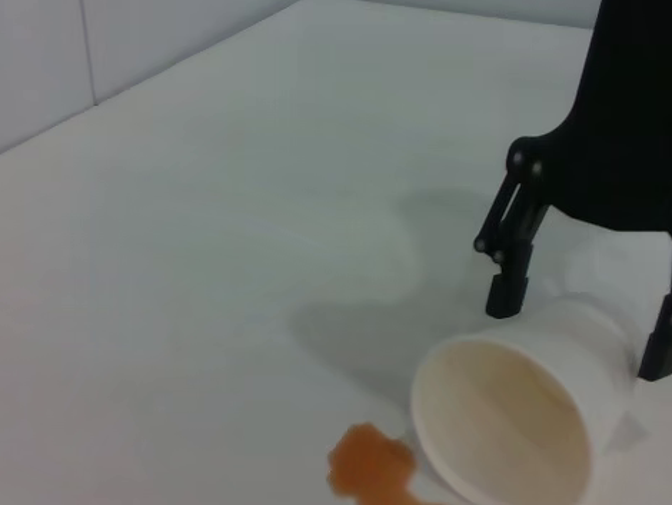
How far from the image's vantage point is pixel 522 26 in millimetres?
913

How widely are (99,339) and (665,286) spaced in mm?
299

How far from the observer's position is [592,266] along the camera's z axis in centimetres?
49.4

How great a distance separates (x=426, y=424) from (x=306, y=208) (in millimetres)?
222

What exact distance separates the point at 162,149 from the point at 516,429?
36.0 centimetres

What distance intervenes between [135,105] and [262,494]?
42.8cm

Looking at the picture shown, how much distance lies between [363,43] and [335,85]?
0.124 m

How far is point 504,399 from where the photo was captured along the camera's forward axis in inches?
13.68

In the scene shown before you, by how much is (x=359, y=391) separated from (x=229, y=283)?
4.31 inches

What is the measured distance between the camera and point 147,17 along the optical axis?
2.375 feet

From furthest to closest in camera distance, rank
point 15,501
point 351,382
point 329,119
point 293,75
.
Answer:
1. point 293,75
2. point 329,119
3. point 351,382
4. point 15,501

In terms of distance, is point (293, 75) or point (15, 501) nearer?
point (15, 501)

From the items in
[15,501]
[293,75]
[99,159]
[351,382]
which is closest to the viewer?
[15,501]

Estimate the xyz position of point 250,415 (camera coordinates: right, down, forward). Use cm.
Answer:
(-3.7, 7.0, 37.4)

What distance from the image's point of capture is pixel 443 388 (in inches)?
13.89

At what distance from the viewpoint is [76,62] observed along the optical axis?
2.134 ft

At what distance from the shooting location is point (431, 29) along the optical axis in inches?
35.36

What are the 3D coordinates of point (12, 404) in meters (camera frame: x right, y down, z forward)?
(-0.139, 0.065, 0.376)

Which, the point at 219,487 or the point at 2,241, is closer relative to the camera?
the point at 219,487

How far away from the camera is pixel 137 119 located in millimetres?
659

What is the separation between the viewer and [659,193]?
0.323 metres

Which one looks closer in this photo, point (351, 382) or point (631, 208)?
point (631, 208)

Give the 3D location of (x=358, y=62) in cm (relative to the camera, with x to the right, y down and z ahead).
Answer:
(2.0, -17.4, 79.7)
